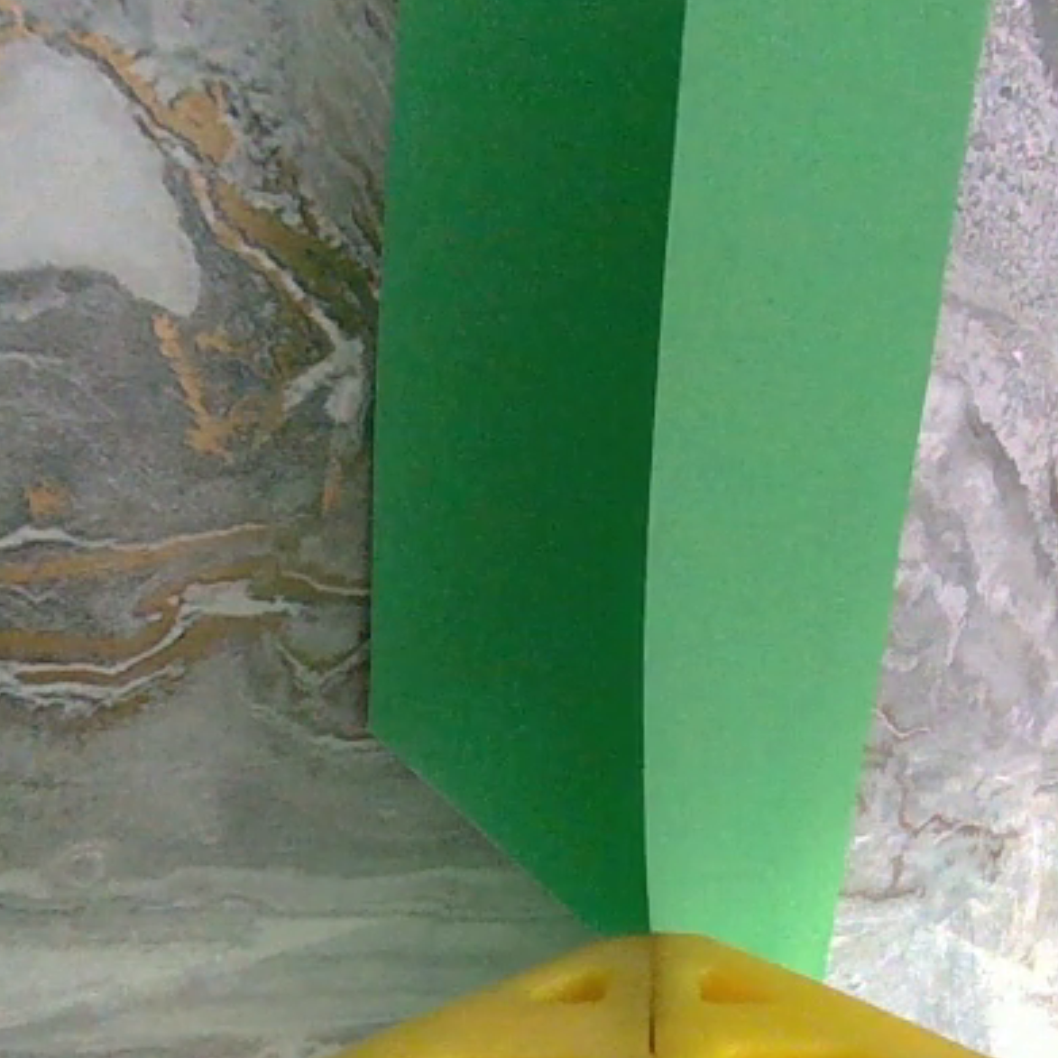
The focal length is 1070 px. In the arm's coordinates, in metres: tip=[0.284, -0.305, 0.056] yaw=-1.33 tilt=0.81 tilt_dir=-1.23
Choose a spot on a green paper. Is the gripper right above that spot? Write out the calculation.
Green paper: pixel (661, 271)
Where the gripper would land: (384, 817)
Error right in the image: about 0.007 m
Error up in the image: about 0.060 m
Image right, in the arm's axes = (cos(yaw), sin(yaw)) = (cos(-1.33), sin(-1.33)) = (0.238, -0.971)
Image up, in the arm's axes = (-sin(yaw), cos(yaw)) = (0.971, 0.238)
Move = error right * image right + error up * image up = 0.007 * (0.238, -0.971) + 0.060 * (0.971, 0.238) = (0.060, 0.007) m
Goal = tip + move = (0.284, -0.305) + (0.060, 0.007) = (0.344, -0.298) m
Length of the move = sqrt(0.060^2 + 0.007^2) = 0.060 m
Lined up (within 0.02 m)? 0.060 >= 0.02, so no
